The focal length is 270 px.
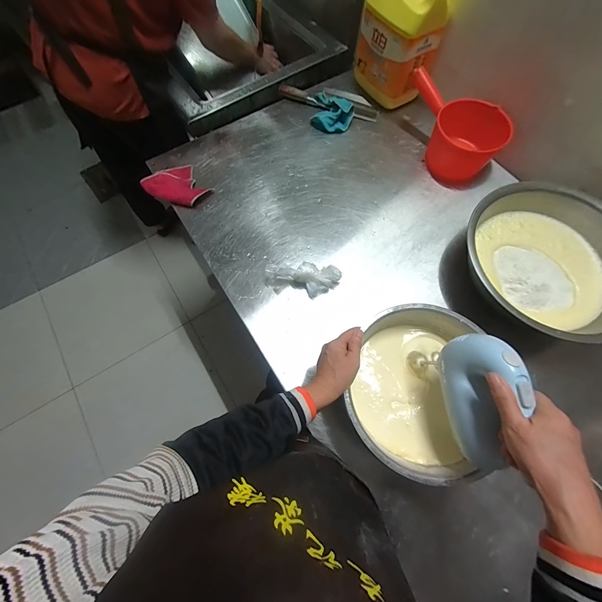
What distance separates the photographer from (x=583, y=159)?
58.6 centimetres

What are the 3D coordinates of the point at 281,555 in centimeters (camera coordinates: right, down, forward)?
(-1.5, 19.6, 21.0)

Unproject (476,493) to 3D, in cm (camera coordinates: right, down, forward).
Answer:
(30.8, 33.8, 47.8)

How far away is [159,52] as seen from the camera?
0.82m

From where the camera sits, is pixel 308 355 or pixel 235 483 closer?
pixel 235 483

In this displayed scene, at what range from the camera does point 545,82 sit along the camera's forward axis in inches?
23.21

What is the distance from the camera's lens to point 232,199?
704 millimetres

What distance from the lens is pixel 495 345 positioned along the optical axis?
0.34 metres

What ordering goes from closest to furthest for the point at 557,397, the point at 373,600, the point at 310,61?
1. the point at 373,600
2. the point at 557,397
3. the point at 310,61

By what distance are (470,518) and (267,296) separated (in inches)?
21.55

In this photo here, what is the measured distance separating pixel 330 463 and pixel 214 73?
1.30m

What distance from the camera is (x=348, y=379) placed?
0.42m

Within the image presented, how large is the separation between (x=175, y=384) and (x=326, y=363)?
1120mm

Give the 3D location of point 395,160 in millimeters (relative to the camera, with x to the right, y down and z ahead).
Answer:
(260, -386, 748)

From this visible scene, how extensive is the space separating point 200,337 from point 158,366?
9.16 inches

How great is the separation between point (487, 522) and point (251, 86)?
1225mm

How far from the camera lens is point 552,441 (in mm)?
274

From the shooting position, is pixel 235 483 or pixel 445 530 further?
pixel 445 530

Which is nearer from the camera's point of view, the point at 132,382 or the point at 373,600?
the point at 373,600

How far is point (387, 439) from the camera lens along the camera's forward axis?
1.506 ft

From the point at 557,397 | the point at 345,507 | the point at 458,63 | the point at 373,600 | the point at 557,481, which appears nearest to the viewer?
the point at 373,600

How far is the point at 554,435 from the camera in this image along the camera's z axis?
0.909ft

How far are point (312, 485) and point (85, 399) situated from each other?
1.39m
